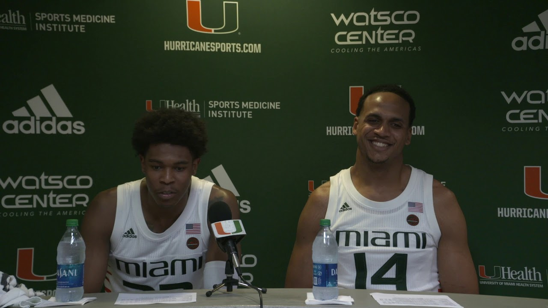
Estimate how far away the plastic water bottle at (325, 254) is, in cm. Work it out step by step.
Opposite edges: (324, 218), (325, 300)
Actual size parallel to the image plane ≈ 27.4 cm
Size in the image = √((325 - 324)² + (300 - 218)²) = 82 px
Focal length ≈ 460 px
Distance from the camera = focal length · actual size / size in the image = 460 · 27.4 / 82 = 153.7 cm
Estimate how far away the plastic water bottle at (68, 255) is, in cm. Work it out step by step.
Opposite edges: (72, 219), (69, 301)
Actual size parallel to the image plane ≈ 27.7 cm
Size in the image = √((72 - 69)² + (301 - 219)²) = 82 px
Distance from the camera = focal length · actual size / size in the image = 460 · 27.7 / 82 = 155.4 cm
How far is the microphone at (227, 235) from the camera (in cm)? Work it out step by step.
Opposite edges: (211, 204), (239, 266)
Actual size parallel to the image plane ≈ 22.2 cm
Size in the image = √((239 - 211)² + (266 - 204)²) = 68 px
Distance from the camera = focal length · actual size / size in the image = 460 · 22.2 / 68 = 150.2 cm
